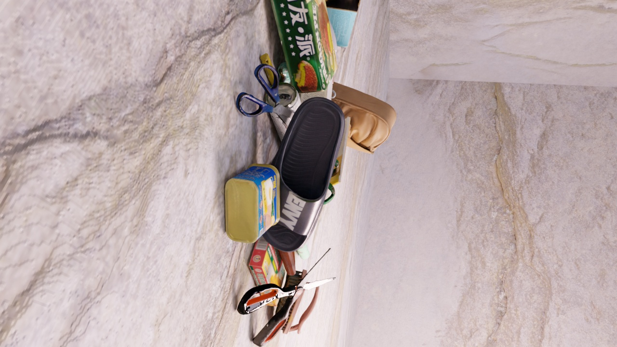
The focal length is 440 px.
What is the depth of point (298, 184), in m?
0.673
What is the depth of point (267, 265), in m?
0.804
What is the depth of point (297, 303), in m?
0.863
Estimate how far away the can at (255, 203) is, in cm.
66.2
